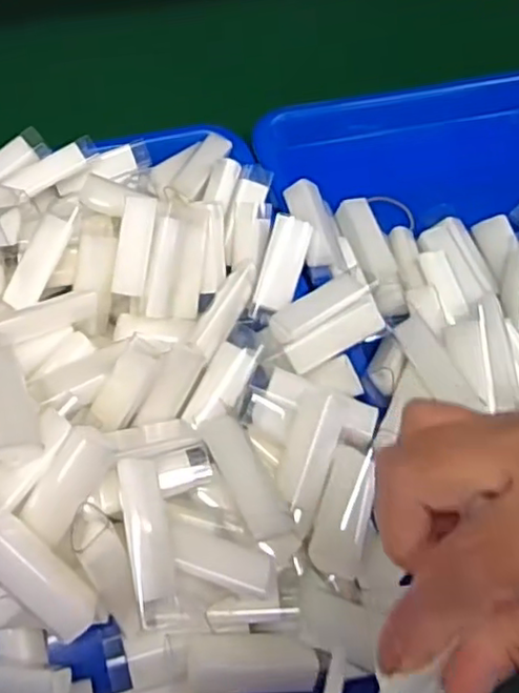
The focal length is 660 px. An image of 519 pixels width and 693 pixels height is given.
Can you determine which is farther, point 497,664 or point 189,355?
point 189,355

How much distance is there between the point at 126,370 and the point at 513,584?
7.37 inches

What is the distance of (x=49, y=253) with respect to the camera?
1.123 ft

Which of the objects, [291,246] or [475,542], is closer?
[475,542]

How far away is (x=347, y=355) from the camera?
0.373 m

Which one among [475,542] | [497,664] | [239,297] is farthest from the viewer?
[239,297]

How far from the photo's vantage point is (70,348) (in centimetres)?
34.0

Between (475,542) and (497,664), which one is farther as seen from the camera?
(497,664)

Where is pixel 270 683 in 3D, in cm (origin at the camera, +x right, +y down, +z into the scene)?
(0.0, 13.6, 30.9)

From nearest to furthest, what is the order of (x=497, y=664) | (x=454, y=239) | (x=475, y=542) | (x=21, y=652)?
(x=475, y=542)
(x=497, y=664)
(x=21, y=652)
(x=454, y=239)

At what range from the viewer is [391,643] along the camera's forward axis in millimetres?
214

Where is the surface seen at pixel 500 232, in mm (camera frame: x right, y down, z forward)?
(149, -77, 451)

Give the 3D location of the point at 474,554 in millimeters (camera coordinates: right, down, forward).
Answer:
(54, 52, 200)

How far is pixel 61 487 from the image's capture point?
281mm

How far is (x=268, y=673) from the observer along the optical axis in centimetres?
30.9

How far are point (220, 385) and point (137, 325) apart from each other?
56 millimetres

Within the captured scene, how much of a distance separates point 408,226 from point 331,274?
95mm

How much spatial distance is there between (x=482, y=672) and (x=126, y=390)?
180mm

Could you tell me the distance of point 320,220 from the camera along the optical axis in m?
0.405

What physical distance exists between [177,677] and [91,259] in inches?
7.99

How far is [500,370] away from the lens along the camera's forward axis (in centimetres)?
37.5

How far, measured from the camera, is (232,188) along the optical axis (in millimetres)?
405

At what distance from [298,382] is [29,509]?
147mm
